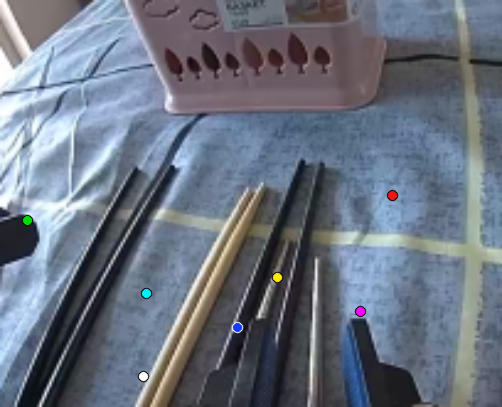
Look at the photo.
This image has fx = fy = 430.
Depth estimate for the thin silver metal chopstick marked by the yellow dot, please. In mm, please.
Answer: about 174 millimetres
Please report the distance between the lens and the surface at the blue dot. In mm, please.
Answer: about 164 millimetres
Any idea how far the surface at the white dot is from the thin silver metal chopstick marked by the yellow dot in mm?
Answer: about 70 millimetres
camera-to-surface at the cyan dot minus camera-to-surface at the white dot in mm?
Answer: about 27 millimetres
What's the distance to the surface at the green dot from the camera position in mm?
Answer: about 175 millimetres
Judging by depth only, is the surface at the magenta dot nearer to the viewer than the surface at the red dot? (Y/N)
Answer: Y
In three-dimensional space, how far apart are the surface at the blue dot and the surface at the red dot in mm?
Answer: about 91 millimetres
